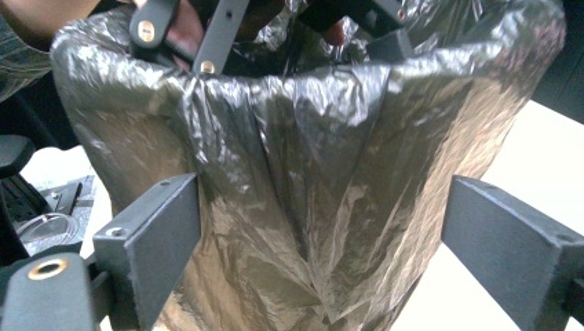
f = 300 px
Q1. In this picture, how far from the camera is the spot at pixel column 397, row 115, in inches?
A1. That's 3.2 in.

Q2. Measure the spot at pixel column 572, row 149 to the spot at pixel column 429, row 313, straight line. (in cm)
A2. Around 28.7 cm.

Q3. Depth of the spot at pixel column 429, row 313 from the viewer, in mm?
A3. It's 221 mm away.

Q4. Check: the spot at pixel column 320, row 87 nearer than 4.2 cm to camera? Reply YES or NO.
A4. NO

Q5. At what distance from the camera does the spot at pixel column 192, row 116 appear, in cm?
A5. Looks like 8.4 cm.

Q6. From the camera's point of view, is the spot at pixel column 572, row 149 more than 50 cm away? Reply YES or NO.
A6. NO

